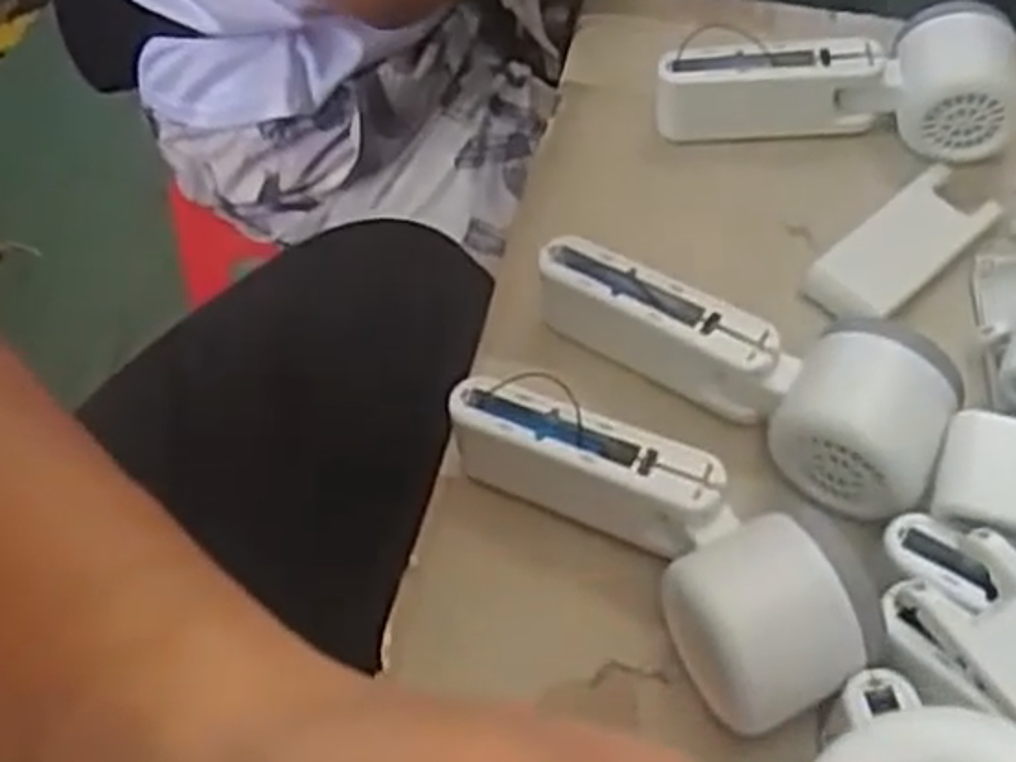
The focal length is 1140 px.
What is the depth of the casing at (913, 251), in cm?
49.5
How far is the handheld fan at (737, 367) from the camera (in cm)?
43.4
